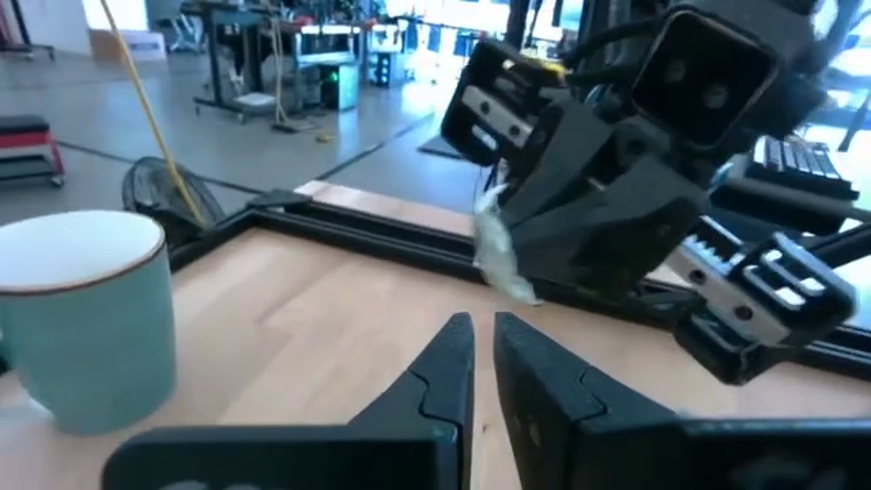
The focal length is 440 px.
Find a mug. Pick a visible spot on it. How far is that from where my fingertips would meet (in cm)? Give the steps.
Where the fingertips would meet: at (480, 326), depth ≈ 11.0 cm
Mug: at (86, 286), depth ≈ 22.5 cm
Forward = object depth - fingertip depth = 22.5 - 11.0 = 11.5 cm
Right of the fingertips ≈ -19.2 cm
Down from the fingertips ≈ 0.0 cm
Total distance = √(forward² + right² + down²) = √(11.5² + (-19.2)² + 0.0²) = 22.4 cm
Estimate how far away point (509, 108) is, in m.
0.204
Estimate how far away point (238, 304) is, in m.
0.403
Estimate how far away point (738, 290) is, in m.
0.161
